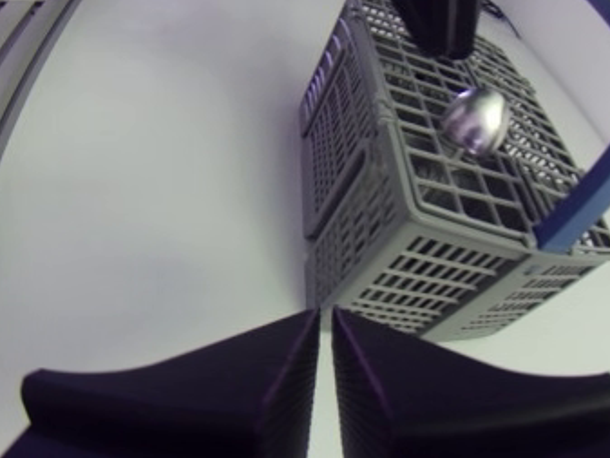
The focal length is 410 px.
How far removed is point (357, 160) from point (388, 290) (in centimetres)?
6.6

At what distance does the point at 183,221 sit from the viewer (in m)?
0.25

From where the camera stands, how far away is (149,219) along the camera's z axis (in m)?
0.24

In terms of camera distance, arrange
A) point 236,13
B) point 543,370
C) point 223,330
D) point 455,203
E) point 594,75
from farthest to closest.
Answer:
point 594,75 > point 236,13 > point 543,370 > point 223,330 > point 455,203

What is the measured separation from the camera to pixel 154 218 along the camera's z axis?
0.24 metres

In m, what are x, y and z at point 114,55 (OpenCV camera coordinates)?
(-0.172, -0.152, 0.316)

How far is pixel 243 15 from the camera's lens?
0.42 meters

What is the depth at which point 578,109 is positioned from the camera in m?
0.69

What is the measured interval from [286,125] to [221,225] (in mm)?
118

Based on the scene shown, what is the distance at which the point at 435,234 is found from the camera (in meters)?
0.16

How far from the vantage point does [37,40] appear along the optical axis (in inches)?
9.94

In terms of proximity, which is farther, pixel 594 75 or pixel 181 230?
pixel 594 75

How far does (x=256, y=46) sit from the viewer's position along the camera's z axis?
390mm

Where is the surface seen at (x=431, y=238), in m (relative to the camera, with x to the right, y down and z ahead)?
(0.051, 0.004, 0.160)

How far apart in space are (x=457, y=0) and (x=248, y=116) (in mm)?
221

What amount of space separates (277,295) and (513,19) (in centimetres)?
99.9

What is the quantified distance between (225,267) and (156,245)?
0.142 feet

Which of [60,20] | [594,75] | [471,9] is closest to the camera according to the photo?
[471,9]

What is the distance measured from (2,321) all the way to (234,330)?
13.2 cm

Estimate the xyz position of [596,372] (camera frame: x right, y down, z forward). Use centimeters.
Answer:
(26.1, 13.5, 28.9)

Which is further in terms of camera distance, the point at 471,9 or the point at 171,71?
the point at 171,71

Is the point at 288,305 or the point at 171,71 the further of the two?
the point at 171,71

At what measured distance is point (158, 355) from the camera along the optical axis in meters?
0.20
